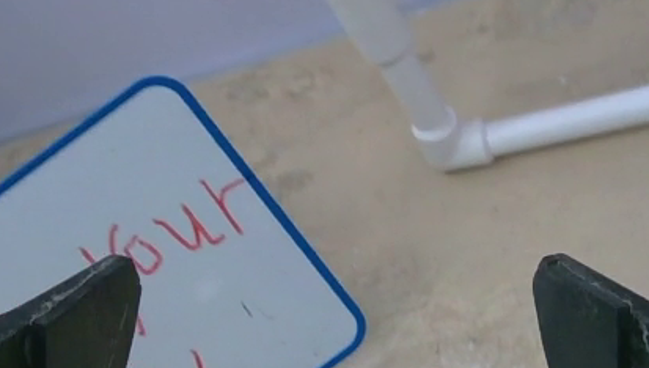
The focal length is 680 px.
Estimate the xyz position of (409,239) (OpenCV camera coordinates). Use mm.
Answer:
(61, 41, 492)

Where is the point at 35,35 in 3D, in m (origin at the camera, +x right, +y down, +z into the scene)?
(-0.335, -0.172, 0.800)

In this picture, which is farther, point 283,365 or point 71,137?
point 283,365

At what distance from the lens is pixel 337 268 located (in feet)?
1.663

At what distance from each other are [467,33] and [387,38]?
212mm

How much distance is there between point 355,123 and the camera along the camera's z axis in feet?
1.963

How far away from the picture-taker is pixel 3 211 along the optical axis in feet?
1.219

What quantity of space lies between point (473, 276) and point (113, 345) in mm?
348

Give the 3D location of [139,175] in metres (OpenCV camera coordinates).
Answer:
(-0.102, -0.005, 0.380)

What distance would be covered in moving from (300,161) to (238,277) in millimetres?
211

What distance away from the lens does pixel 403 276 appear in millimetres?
475

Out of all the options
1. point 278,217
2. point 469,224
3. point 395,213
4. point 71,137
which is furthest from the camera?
point 395,213

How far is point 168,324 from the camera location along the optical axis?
405 millimetres

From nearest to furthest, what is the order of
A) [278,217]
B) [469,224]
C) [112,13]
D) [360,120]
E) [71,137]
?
[71,137]
[278,217]
[469,224]
[360,120]
[112,13]

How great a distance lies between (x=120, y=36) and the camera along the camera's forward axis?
785 millimetres

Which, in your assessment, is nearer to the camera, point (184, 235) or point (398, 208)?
point (184, 235)

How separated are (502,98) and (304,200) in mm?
180

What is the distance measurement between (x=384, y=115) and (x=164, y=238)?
10.27 inches

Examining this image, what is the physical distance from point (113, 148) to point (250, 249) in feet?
0.314

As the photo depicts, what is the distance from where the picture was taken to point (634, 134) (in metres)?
0.459

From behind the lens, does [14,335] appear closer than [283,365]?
Yes

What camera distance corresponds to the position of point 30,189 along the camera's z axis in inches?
14.61

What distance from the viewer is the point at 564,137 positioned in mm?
469
